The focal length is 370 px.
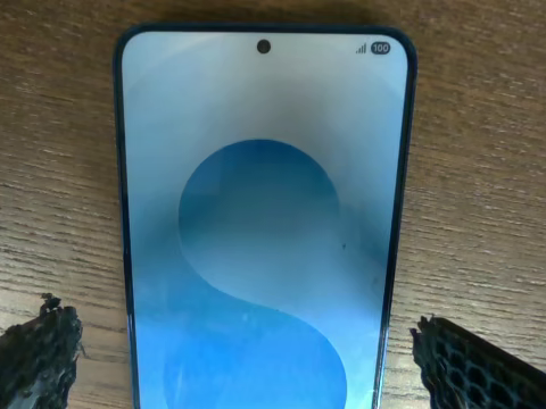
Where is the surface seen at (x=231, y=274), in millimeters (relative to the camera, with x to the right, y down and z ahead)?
(-12, 20, 105)

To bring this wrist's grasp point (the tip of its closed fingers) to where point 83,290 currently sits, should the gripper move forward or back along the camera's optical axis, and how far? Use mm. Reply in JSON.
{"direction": "forward", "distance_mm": 20}

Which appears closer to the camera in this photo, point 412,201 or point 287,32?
point 287,32

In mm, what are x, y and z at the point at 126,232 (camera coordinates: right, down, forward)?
(-42, 8, 104)

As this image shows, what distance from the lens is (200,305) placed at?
4.23 inches

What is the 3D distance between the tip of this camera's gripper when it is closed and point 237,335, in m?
0.016

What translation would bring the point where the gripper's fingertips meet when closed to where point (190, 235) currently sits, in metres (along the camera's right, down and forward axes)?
(-0.018, -0.025, 0.008)

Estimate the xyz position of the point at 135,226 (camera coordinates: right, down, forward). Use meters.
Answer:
(-0.039, 0.006, 0.103)

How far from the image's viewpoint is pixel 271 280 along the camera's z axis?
0.106 metres

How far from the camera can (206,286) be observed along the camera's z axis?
0.348ft

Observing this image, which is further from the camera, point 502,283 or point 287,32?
point 502,283

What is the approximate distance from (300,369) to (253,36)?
0.096m

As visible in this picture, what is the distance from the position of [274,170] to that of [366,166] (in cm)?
2.5

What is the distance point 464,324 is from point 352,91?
8.3 cm

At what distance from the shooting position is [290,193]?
0.101m

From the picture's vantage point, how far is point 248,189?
10.0 cm

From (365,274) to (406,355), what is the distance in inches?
1.47

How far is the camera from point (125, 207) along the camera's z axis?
10.2 cm

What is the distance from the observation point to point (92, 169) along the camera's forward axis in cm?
10.7

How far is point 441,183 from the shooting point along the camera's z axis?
0.112 metres

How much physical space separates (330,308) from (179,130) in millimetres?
66

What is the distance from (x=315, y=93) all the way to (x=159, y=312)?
76mm

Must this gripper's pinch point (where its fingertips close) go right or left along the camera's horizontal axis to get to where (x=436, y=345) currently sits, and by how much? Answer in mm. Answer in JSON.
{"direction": "right", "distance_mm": 45}

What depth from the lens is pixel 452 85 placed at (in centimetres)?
10.6
